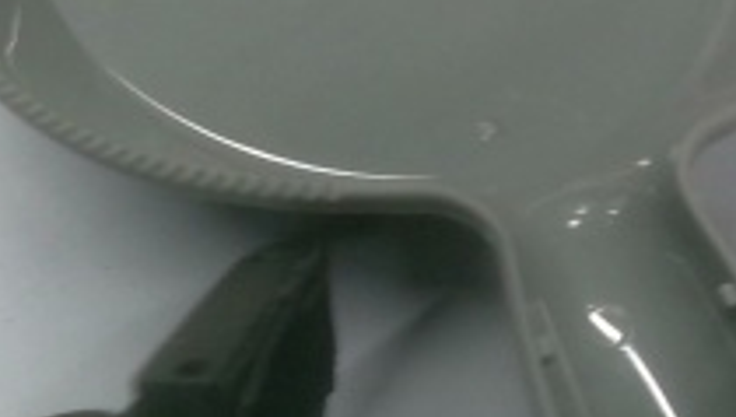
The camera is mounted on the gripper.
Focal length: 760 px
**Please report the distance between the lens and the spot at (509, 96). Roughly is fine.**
Approx. 14 cm.

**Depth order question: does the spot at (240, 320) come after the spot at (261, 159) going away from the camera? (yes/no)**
No.

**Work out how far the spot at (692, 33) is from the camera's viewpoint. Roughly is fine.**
Approx. 15 cm.

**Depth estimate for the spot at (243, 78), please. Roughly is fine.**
Approx. 15 cm.

